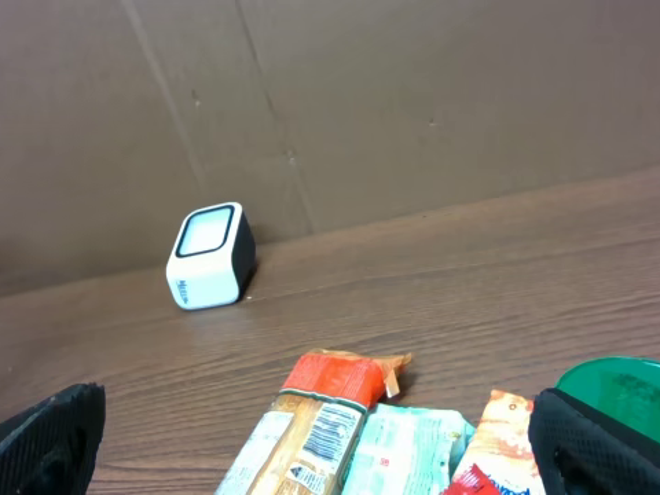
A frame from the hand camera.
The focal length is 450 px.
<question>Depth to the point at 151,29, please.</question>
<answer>0.564 meters</answer>
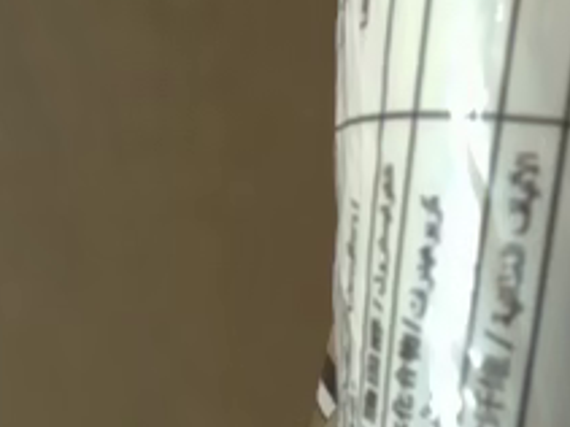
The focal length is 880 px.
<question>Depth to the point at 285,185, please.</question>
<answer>0.220 meters</answer>
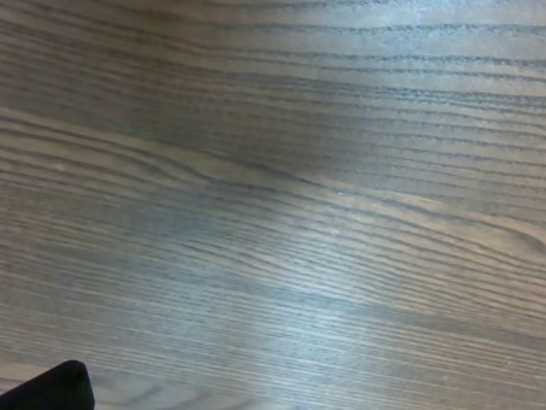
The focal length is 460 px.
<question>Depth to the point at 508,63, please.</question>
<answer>0.216 meters</answer>
